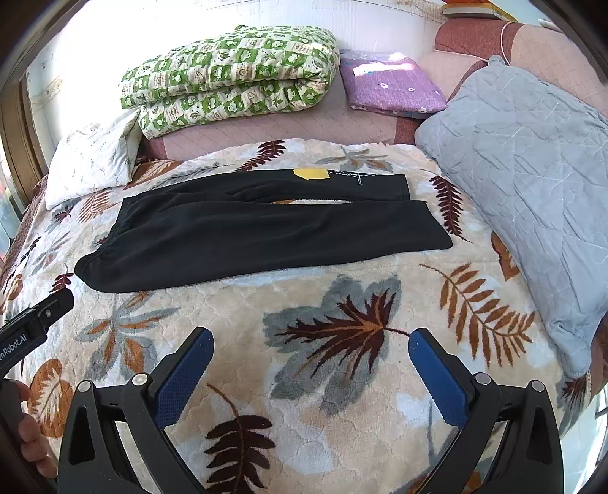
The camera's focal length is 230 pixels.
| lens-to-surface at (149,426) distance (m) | 0.043 |
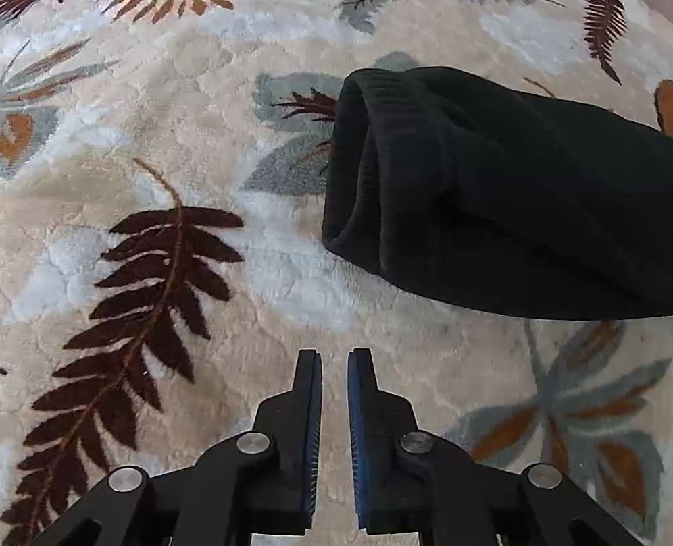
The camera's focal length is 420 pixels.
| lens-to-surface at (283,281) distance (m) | 0.180 |
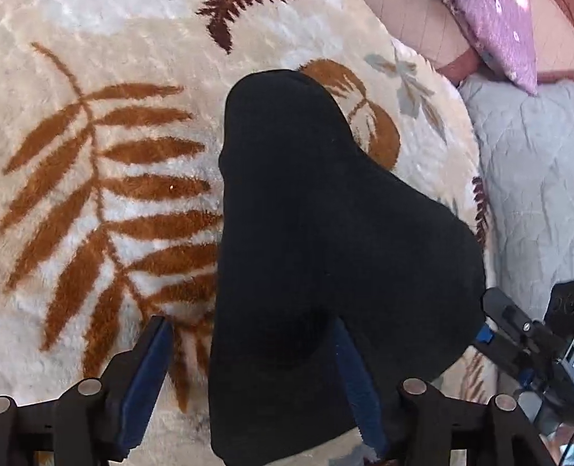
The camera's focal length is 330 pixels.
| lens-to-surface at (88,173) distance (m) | 0.116 |
